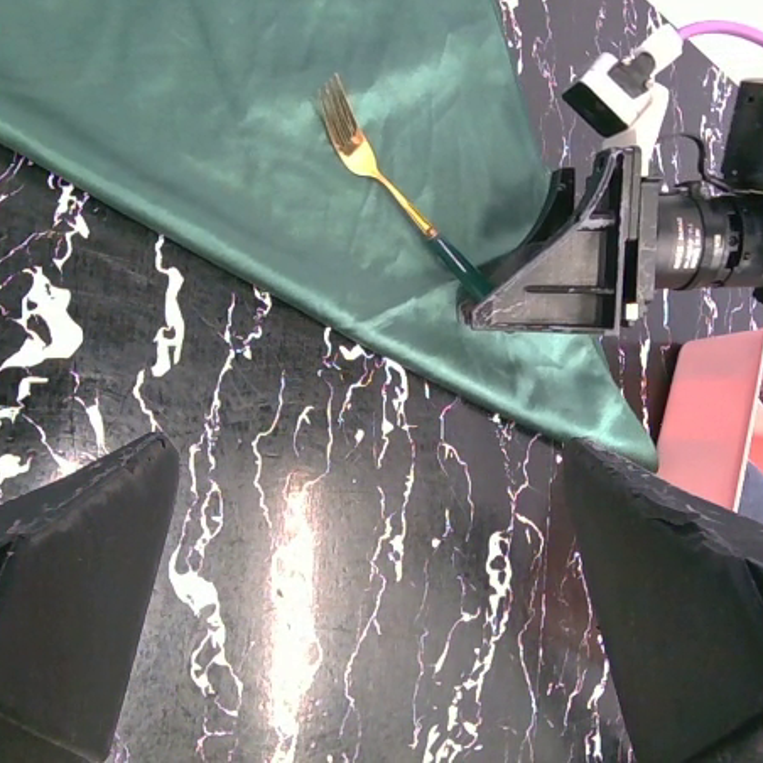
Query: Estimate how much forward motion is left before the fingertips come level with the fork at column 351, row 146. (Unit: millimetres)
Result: 264 millimetres.
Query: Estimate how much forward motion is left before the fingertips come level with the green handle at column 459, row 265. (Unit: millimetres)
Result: 242 millimetres.
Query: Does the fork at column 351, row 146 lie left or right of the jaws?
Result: Left.
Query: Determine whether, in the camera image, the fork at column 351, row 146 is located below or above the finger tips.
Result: Above.
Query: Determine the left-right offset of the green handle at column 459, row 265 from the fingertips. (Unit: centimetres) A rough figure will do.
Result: Right: 5 centimetres.
